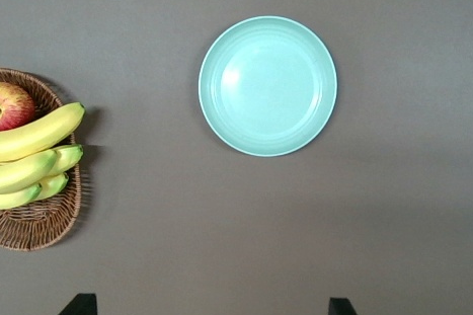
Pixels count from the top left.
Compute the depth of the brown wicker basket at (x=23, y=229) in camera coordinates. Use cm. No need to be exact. 63 cm
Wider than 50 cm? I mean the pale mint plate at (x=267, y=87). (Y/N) N
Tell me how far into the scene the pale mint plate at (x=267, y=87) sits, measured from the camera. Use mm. 581 mm
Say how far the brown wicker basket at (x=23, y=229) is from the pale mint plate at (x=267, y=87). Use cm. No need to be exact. 45 cm
